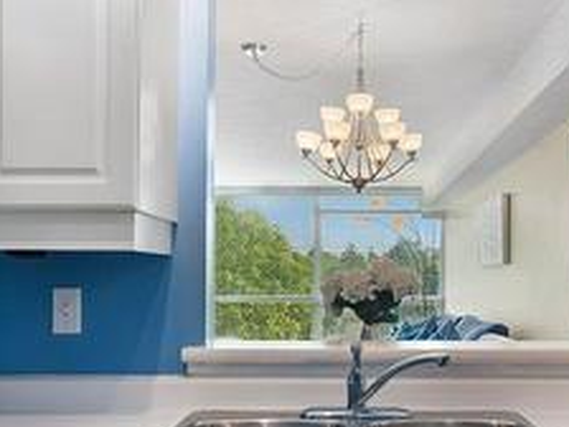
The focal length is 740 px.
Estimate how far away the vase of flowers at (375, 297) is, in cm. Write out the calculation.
Endpoints: (322, 284), (418, 284)
Actual size: about 24.3 cm
Size in pixels = 418 - 322 = 96 px
Distance from the camera = focal length * actual size / size in pixels = 740 * 24.3 / 96 = 187.3 cm
